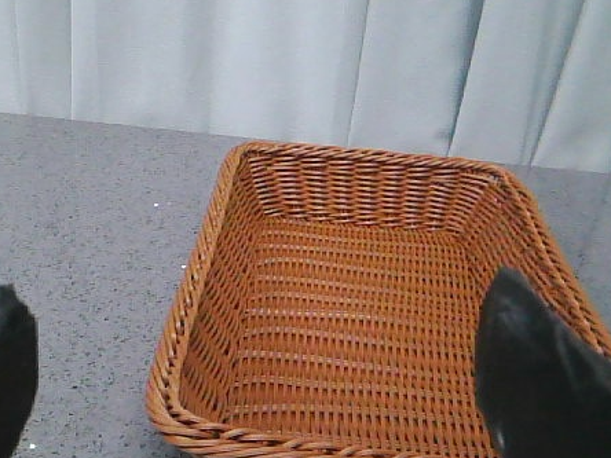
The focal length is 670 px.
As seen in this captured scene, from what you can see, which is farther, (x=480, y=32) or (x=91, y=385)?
(x=480, y=32)

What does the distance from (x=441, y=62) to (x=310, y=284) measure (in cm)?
32.9

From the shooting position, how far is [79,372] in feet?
1.35

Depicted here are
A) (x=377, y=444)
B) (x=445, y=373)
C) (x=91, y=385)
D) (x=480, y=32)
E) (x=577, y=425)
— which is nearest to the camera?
(x=577, y=425)

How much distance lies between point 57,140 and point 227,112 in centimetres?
18.6

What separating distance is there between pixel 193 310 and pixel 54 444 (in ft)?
0.33

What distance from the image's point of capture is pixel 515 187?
1.802 ft

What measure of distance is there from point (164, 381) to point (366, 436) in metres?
0.12

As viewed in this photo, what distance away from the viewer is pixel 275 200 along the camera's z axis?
0.58 meters

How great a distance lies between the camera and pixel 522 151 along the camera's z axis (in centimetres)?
76.4

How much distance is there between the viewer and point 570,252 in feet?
2.00

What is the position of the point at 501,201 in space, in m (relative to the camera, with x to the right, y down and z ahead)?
(0.157, -0.022, 0.550)

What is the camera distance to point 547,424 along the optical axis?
88mm

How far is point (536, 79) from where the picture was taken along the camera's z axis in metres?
0.72

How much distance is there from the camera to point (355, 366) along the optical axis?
0.43m

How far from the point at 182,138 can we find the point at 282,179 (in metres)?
0.21

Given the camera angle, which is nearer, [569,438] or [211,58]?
[569,438]

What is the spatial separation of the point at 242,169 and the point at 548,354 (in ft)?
1.56

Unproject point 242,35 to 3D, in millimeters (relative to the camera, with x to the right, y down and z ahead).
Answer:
(-66, -205, 703)

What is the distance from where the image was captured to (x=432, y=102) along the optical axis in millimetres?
731

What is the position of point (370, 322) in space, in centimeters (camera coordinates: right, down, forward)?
(4.4, 6.4, 46.7)

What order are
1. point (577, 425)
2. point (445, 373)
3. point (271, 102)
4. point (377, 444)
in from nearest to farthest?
point (577, 425), point (377, 444), point (445, 373), point (271, 102)

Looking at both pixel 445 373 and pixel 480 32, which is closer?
pixel 445 373
